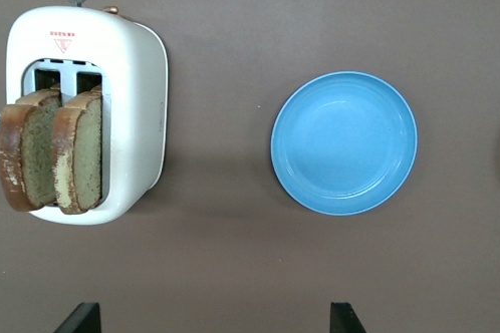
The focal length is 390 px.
Ignoring sideways offset, the blue plate near (343, 136) is ahead of the fingertips along the gripper's axis by 388 millimetres.
The slice near (24, 129) sits 252 millimetres from the gripper's fingertips.
Getting the TCP in line with the blue plate near (343, 136) takes 153 millimetres right and 66 millimetres up.
